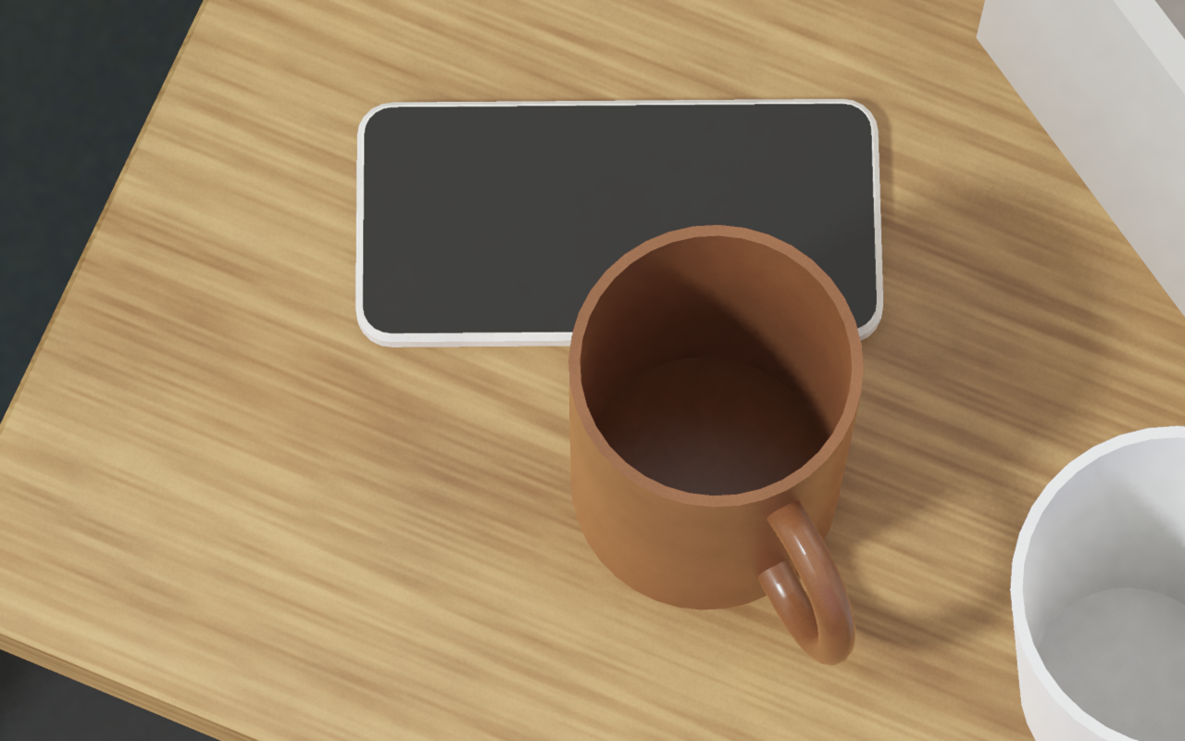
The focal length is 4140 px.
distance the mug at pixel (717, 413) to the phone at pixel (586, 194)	8 cm.
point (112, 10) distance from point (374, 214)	55 cm.
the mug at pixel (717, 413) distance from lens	119 cm.
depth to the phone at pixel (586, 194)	120 cm.
